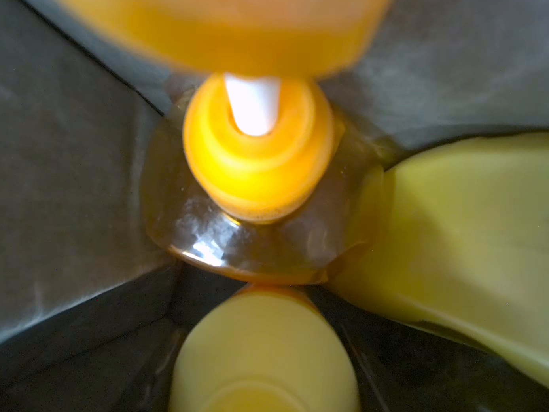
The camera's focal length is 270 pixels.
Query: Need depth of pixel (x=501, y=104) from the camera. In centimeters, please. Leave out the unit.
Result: 7.4
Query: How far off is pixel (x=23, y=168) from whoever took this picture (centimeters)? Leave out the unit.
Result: 7.8
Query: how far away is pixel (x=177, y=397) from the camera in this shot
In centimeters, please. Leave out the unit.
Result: 6.7
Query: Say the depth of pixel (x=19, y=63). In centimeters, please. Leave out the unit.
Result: 7.3
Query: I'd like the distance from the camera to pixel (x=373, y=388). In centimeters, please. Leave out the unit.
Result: 7.0
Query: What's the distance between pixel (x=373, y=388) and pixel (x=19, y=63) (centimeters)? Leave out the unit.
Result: 13.0
